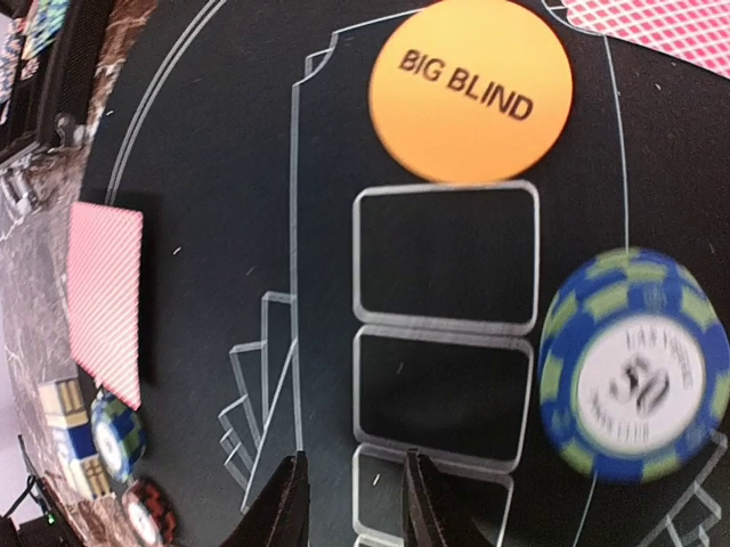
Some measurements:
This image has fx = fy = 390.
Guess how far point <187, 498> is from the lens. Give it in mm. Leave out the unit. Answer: 157
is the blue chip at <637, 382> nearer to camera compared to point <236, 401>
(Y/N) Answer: Y.
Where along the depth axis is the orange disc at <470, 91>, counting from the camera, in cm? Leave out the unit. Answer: 7.9
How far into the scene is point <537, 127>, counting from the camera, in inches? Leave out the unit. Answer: 2.9
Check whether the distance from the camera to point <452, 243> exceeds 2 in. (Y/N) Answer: Y.
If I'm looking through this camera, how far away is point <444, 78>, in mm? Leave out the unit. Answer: 82
